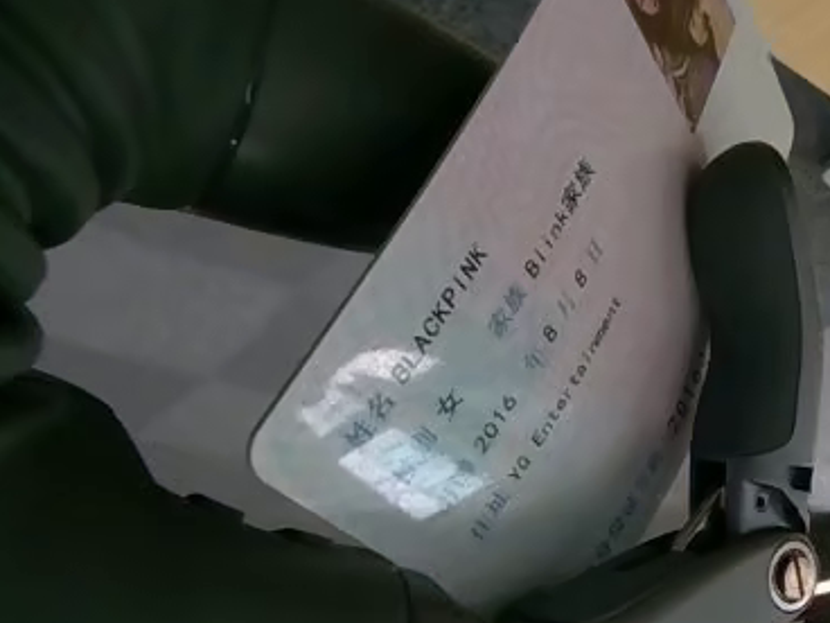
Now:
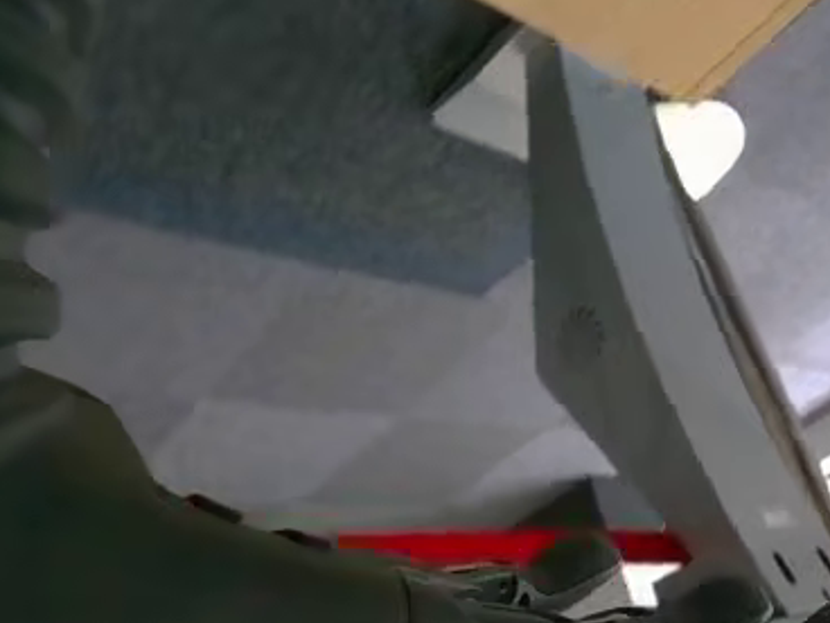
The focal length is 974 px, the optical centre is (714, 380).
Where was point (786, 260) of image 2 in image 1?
out of view
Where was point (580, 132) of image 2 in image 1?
out of view
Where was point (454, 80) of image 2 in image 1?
out of view
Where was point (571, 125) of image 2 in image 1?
out of view
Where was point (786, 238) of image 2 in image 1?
out of view
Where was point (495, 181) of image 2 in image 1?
out of view
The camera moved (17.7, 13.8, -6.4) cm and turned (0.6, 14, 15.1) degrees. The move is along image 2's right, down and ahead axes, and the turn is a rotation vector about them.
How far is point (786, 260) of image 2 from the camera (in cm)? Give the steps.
Same point in image 1: out of view, so can't triangulate
Estimated depth ≈ 268.7 cm
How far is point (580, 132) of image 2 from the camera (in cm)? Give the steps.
Same point in image 1: out of view, so can't triangulate
Estimated depth ≈ 146.1 cm
